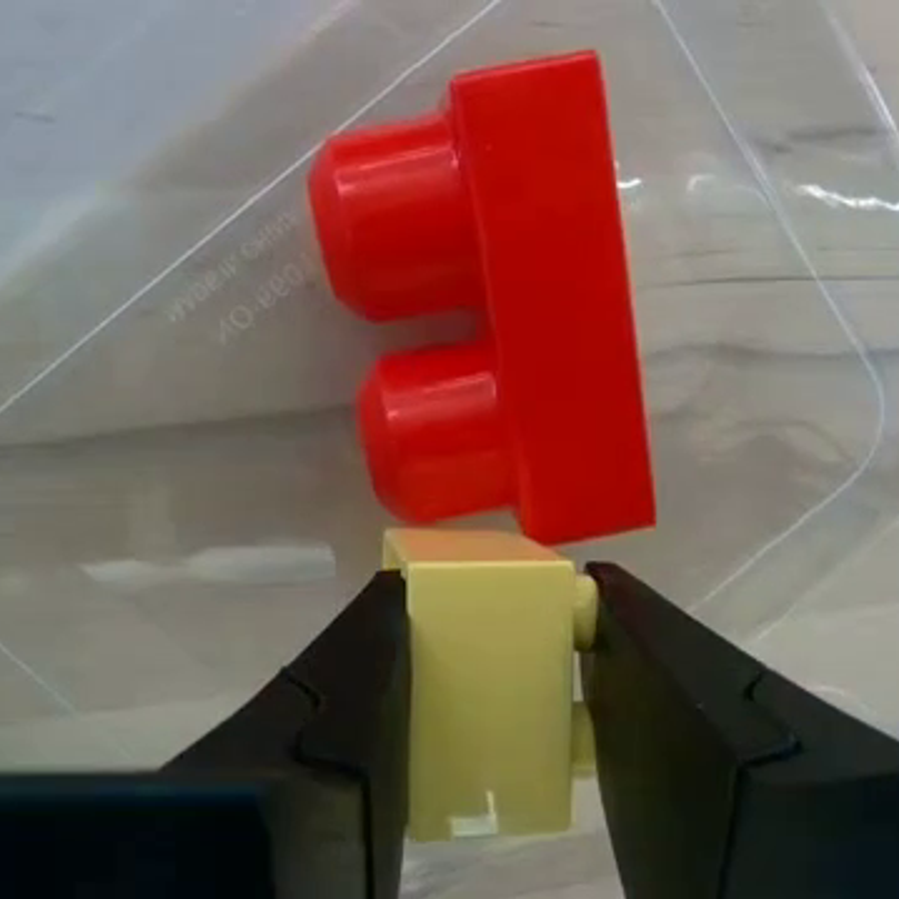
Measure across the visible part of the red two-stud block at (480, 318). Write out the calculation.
Actual size ≈ 6.0 cm
Endpoints: (449, 89), (506, 503)
Size in pixels = √((506 − 449)² + (503 − 89)²) = 418 px
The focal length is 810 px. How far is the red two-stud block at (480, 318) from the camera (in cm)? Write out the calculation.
Distance from the camera = focal length × actual size / size in pixels = 810 × 6.0 / 418 = 11.6 cm
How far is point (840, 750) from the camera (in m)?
0.060
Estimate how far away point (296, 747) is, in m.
0.061
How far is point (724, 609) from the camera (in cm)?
16.5
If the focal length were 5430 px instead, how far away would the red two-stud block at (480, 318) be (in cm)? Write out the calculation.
Distance from the camera = focal length × actual size / size in pixels = 5430 × 6.0 / 418 = 77.9 cm
